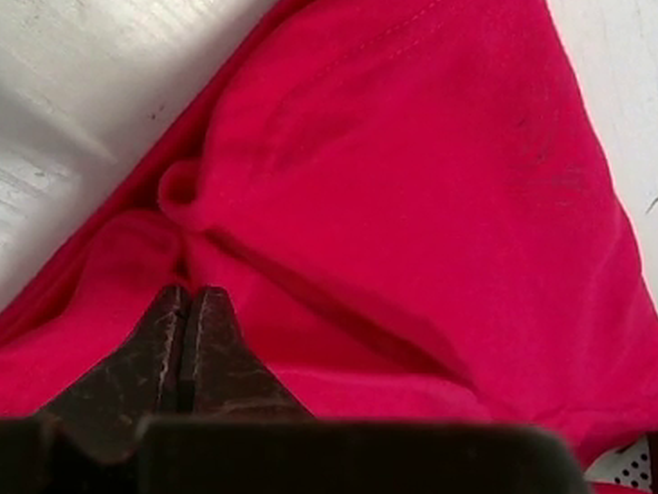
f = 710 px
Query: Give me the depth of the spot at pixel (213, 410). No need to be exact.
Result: About 0.08 m from the camera.
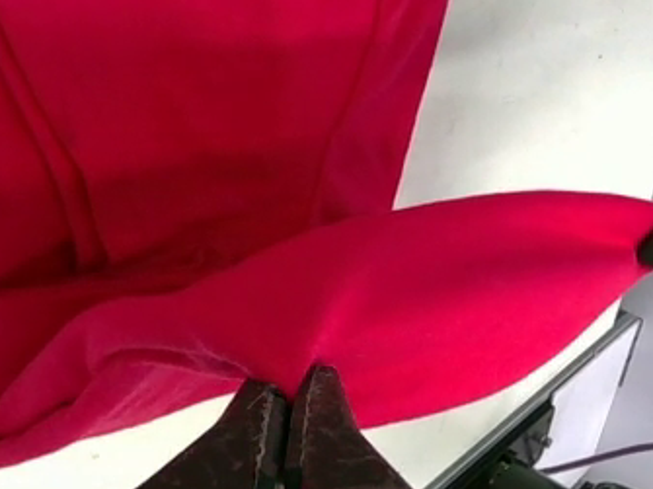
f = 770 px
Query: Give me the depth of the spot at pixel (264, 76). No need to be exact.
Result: About 0.27 m from the camera.
